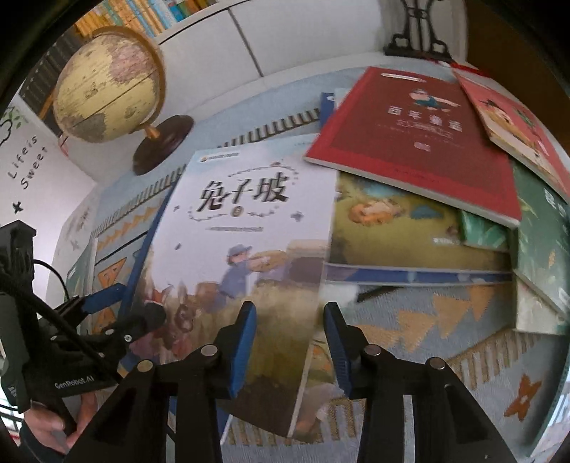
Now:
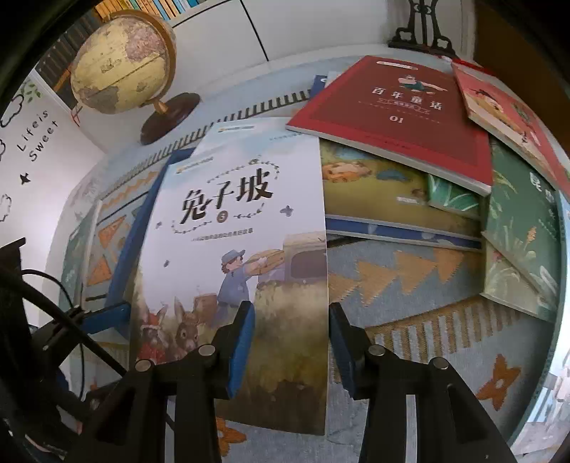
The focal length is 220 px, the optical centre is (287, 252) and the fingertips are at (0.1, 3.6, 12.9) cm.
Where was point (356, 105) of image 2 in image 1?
[377, 130]
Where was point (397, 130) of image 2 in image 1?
[425, 161]
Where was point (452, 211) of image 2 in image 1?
[485, 247]
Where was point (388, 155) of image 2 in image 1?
[417, 190]
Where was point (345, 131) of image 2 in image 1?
[372, 165]
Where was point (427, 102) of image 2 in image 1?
[446, 122]
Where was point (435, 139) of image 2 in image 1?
[462, 169]
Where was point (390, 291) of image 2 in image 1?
[431, 337]
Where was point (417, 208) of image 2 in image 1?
[453, 249]
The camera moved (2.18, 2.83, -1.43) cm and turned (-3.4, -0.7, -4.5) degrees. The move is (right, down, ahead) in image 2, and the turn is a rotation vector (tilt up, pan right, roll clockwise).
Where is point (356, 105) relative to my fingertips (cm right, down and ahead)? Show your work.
Match in image 1: (377, 130)
Lens distortion: noticeable, but triangulation still works here
Corrected for the turn = (377, 130) rotated by (3.4, 0.7, 4.5) degrees = (394, 120)
Shift in x = 394 - 356 = 38 px
Pixels from centre = 394 - 287 = 107 px
Depth = (focal length · move right - pixels from centre · move ahead) / shift = (220 · 2.18 - 107 · (-1.43)) / 38 = (479.6 - (-153.01)) / 38 = 632.61 / 38 = 16.6 cm
Right of the camera ≈ 6.6 cm
Down from the camera ≈ -13.9 cm
From the fingertips = (right, down, depth) - fingertips = (6.6, -13.9, 16.6) - (0.1, 3.6, 12.9) = (6.5, -17.5, 3.7) cm
Between the fingers? no
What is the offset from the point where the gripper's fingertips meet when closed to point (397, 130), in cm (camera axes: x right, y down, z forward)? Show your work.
Match in image 1: (425, 161)
Lens distortion: too large to triangulate
Depth by eye ≈ 13.6 cm
Right of the camera ≈ 8.6 cm
Down from the camera ≈ -9.5 cm
From the fingertips = (right, down, depth) - fingertips = (8.6, -9.5, 13.6) - (0.1, 3.6, 12.9) = (8.5, -13.1, 0.7) cm
Between the fingers? no
